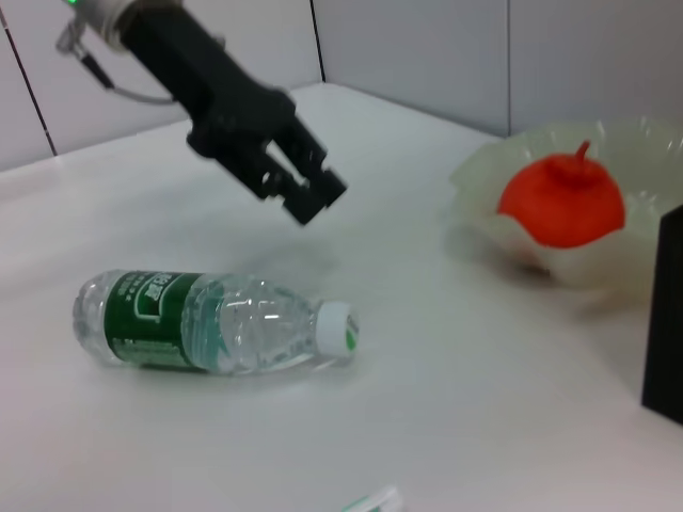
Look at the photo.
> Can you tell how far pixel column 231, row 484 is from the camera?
32.7 centimetres or so.
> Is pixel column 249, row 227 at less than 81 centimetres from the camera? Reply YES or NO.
YES.
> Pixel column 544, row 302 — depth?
It's 42.5 centimetres away.
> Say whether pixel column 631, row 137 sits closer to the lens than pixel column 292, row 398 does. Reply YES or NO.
NO.
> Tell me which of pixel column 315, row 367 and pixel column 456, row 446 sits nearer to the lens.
Pixel column 456, row 446 sits closer.
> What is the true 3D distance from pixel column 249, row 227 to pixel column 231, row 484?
Best guess: 29.7 centimetres.
